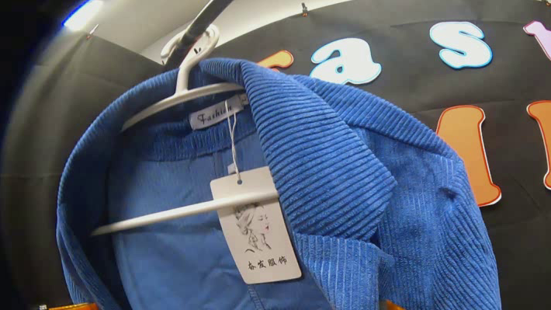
- Is the paper tag at (x=257, y=235) nearer to the point the photo was taken from than the jacket at (x=359, y=192)?
- No.
- Depth estimate for the surface at (x=270, y=165), please.
- Approximately 126 millimetres.
- am i right that the surface at (x=314, y=21) is further from camera than the surface at (x=397, y=162)
- Yes.
- what's the gap in depth from the surface at (x=215, y=216) to the surface at (x=368, y=88)
- Approximately 547 millimetres.
